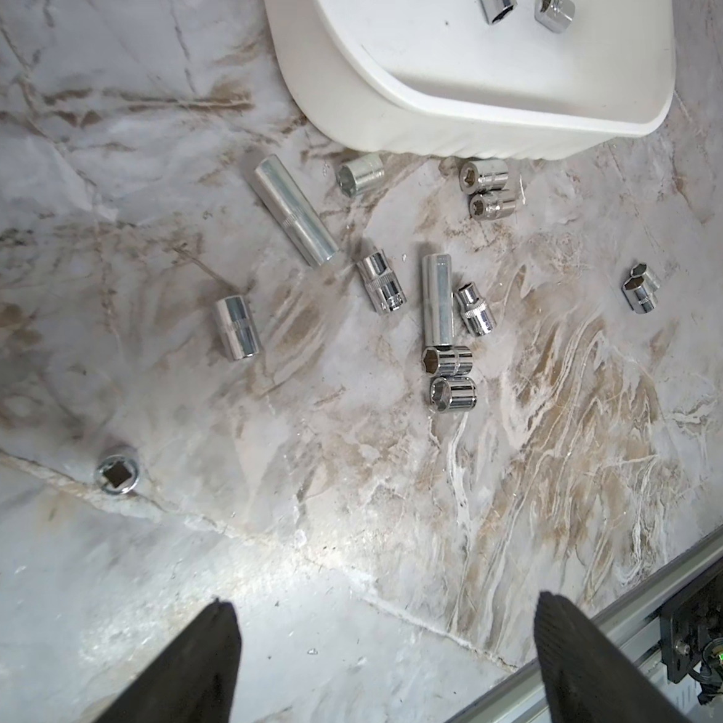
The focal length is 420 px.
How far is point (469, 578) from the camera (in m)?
0.261
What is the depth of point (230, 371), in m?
0.187
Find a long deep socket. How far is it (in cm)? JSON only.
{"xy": [270, 178], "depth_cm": 18.1}
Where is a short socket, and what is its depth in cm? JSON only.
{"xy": [483, 175], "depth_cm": 24.1}
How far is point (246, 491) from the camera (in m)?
0.192
